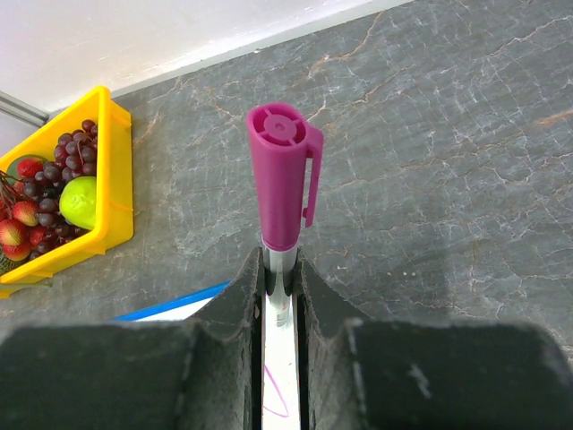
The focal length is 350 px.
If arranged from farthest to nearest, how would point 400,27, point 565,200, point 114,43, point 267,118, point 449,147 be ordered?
point 114,43
point 400,27
point 449,147
point 565,200
point 267,118

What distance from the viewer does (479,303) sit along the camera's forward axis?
0.27 metres

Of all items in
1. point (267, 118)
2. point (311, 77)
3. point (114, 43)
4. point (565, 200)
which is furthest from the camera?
point (114, 43)

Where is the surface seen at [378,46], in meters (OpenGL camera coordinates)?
(0.102, 0.184, -0.378)

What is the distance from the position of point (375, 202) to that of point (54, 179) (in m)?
0.48

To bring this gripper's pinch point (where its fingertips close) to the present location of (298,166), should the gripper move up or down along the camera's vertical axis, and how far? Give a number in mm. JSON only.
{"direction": "up", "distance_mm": 29}

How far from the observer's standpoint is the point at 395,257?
310mm

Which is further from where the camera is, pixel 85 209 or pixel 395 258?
pixel 85 209

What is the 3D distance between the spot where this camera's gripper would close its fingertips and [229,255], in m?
0.26

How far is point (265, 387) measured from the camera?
0.23 meters

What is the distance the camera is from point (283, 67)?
436 millimetres

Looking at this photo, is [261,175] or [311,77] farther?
[311,77]

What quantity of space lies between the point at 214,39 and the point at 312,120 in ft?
0.73

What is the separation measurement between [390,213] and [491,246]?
0.09 metres

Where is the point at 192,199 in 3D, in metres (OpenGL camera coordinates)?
(-0.120, 0.021, -0.451)

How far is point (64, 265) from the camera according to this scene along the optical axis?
520mm

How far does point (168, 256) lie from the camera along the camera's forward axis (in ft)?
1.46

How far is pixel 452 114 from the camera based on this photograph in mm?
320

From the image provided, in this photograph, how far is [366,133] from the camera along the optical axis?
35.7 cm

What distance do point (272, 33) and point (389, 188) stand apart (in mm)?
278

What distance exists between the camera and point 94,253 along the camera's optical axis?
1.664 feet

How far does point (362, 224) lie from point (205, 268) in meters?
0.19

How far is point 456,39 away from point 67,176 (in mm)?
526

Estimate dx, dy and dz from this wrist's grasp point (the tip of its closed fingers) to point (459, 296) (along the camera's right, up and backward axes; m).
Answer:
(0.142, -0.046, -0.129)

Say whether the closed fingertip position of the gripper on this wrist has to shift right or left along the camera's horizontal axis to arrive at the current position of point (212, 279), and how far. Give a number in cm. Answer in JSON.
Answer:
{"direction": "left", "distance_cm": 8.1}

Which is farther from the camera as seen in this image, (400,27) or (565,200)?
(400,27)

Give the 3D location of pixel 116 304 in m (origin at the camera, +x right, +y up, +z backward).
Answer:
(-0.226, -0.119, -0.467)
